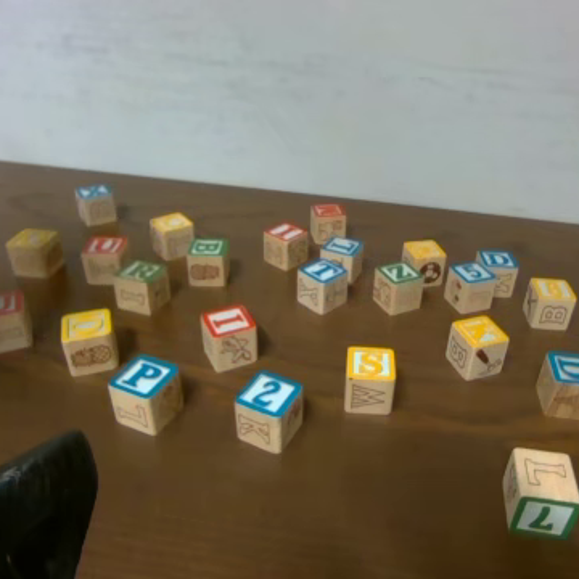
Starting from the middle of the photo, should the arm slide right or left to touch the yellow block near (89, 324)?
Left
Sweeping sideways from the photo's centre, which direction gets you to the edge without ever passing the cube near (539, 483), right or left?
Left
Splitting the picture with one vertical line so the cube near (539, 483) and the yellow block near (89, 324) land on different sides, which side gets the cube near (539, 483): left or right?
Right
